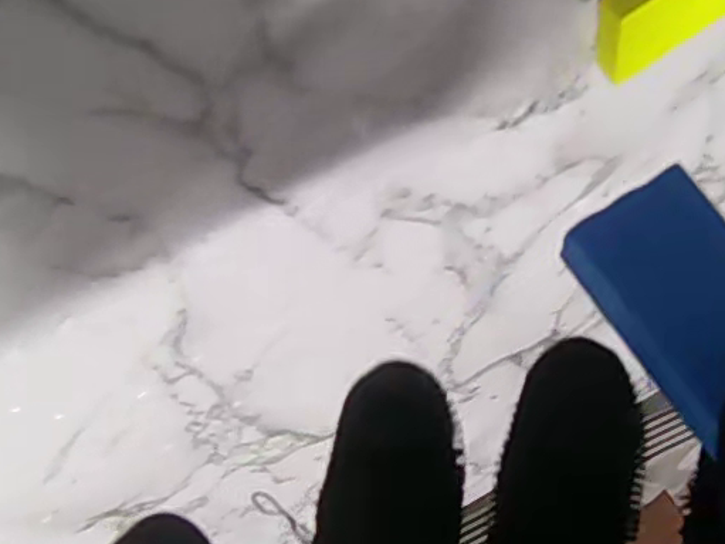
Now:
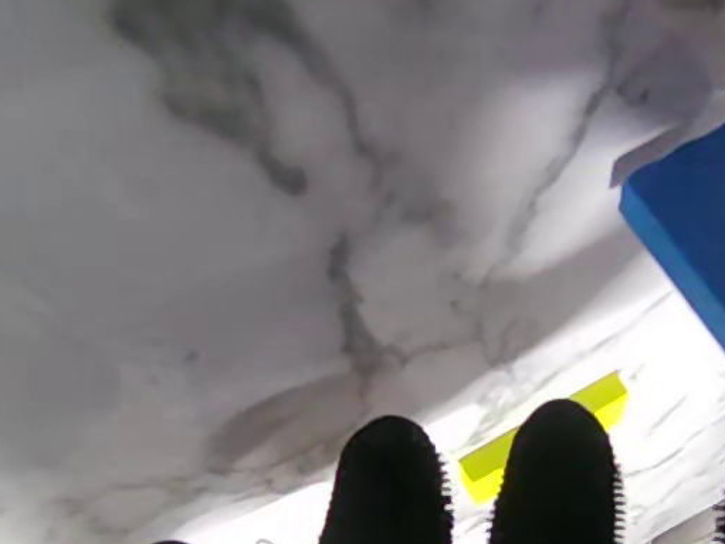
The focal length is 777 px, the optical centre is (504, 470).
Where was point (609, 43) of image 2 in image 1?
out of view
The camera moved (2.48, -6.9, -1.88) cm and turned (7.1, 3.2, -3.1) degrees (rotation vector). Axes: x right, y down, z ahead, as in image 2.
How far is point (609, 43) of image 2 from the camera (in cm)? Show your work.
Match in image 1: out of view, so can't triangulate
Depth ~ 8.4 cm
